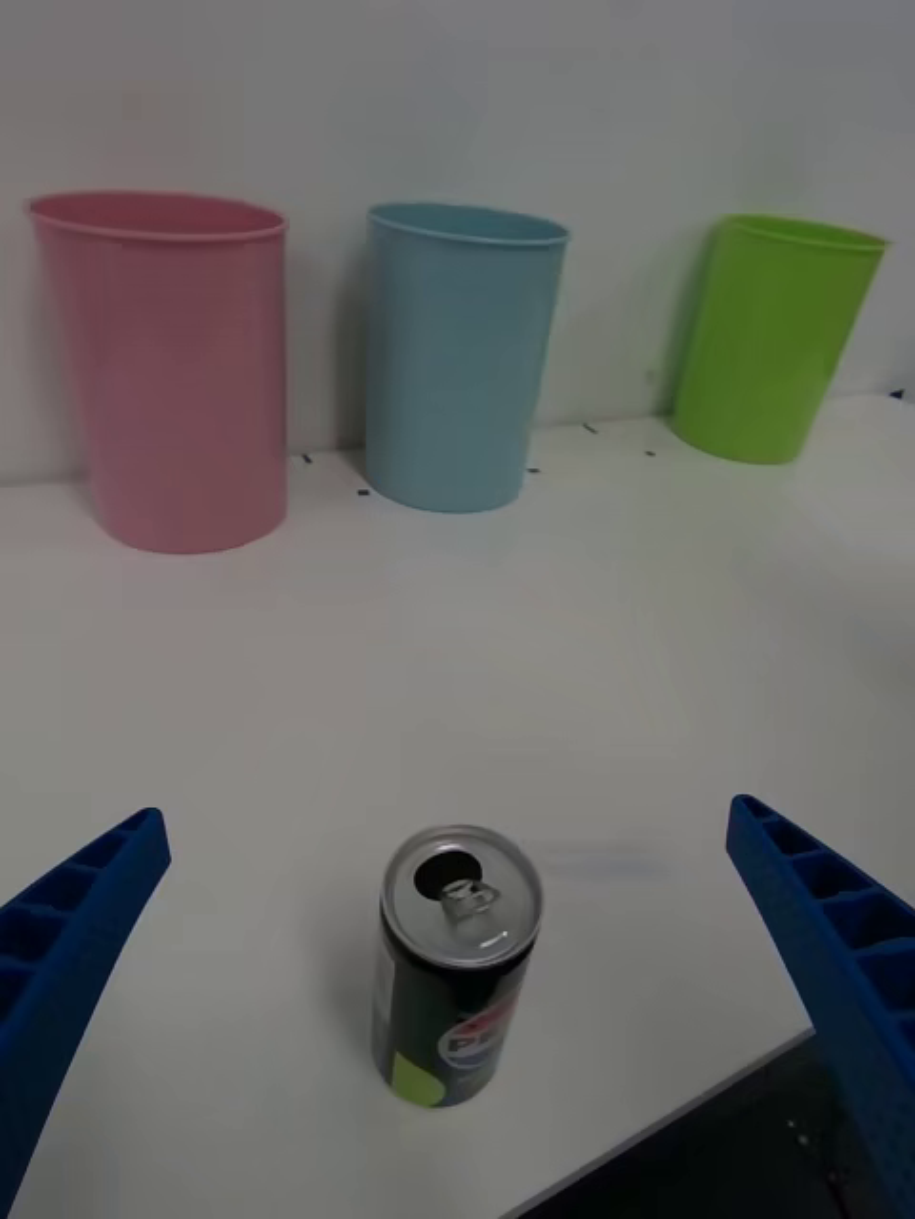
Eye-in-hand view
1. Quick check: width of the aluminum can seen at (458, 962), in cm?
Roughly 4.8 cm.
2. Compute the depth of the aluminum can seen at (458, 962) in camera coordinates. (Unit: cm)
Roughly 22.2 cm.
